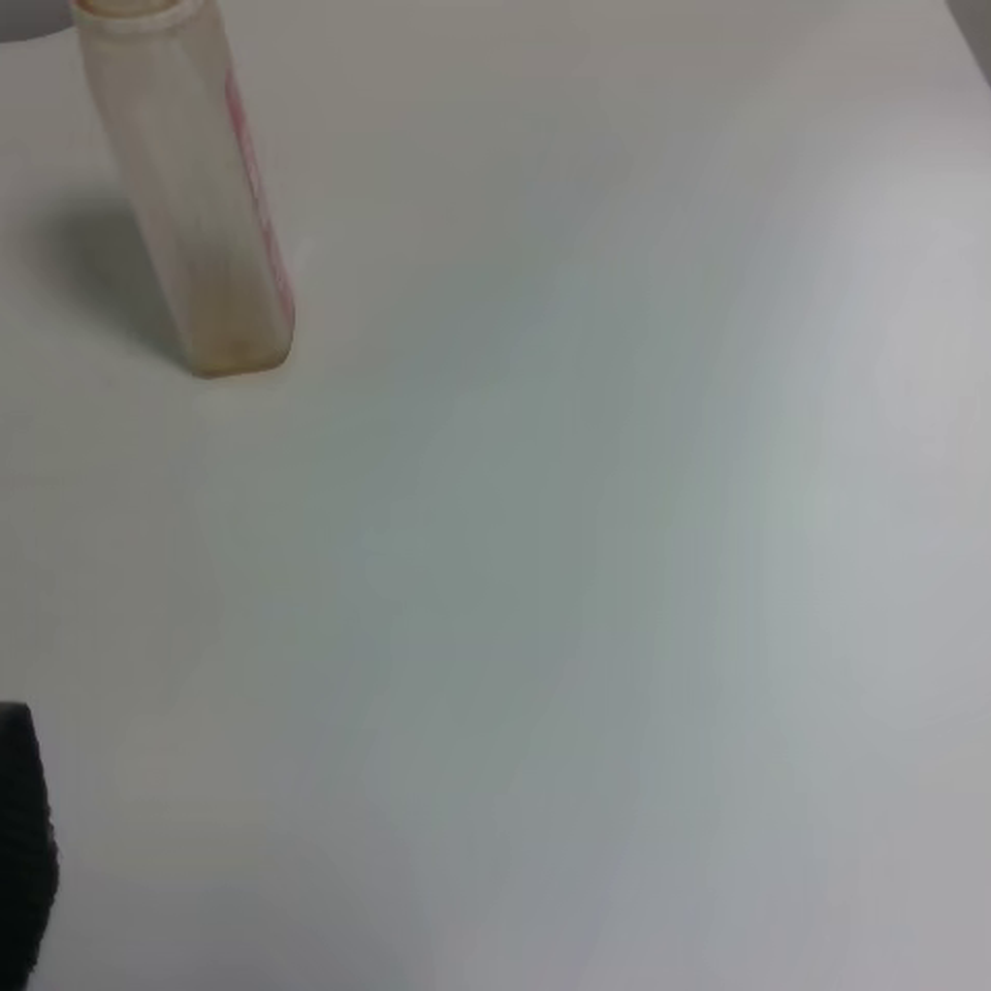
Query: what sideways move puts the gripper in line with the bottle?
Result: Just about 105 millimetres left.
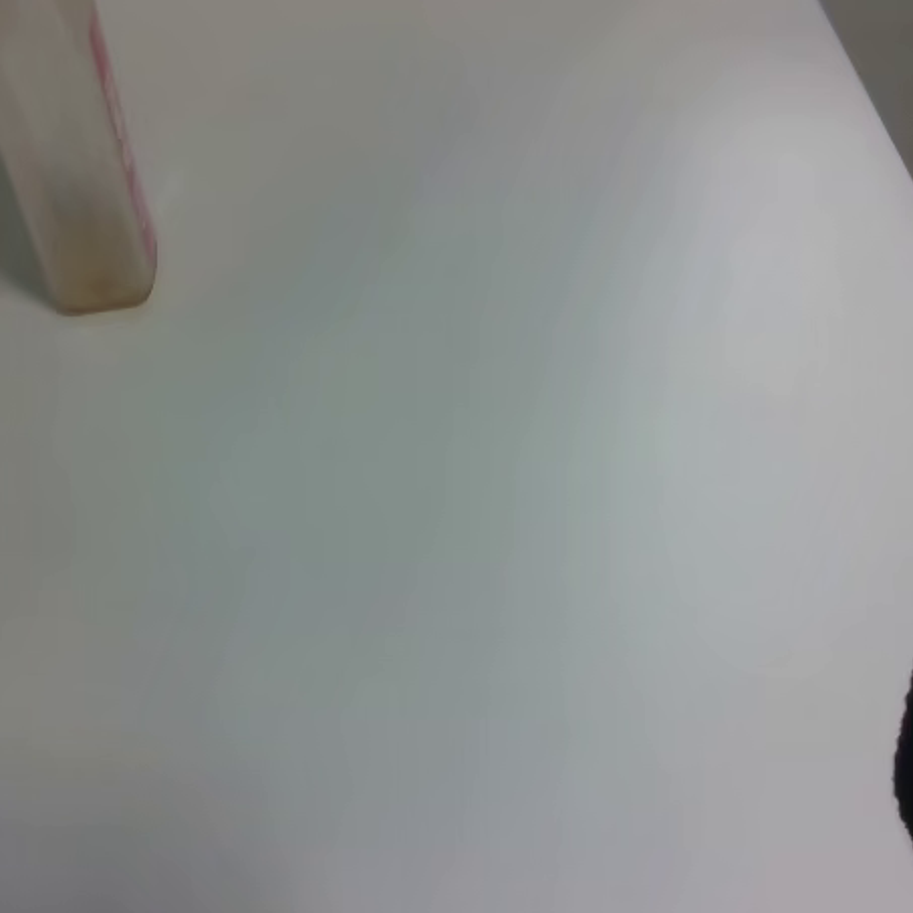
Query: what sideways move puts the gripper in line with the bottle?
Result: Just about 105 millimetres left.
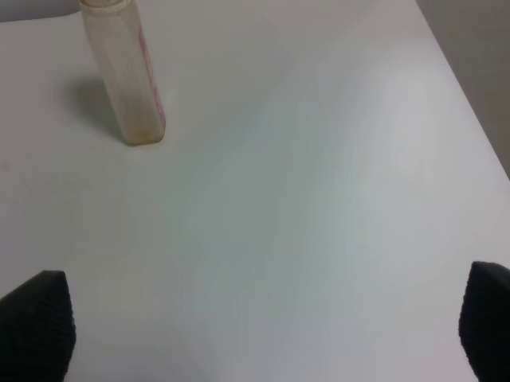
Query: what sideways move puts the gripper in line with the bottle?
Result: Just about 106 millimetres left.
